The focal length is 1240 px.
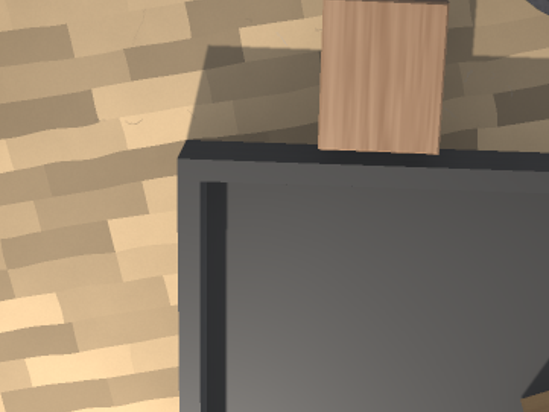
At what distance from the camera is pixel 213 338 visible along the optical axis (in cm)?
46.0

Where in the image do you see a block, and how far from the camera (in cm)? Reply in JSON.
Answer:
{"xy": [382, 70], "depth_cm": 40.6}

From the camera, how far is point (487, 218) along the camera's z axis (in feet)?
1.45

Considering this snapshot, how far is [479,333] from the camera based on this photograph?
45.4cm

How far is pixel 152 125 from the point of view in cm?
44.0

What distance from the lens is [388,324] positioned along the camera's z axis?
45.4 centimetres

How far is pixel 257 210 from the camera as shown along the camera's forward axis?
44.4cm
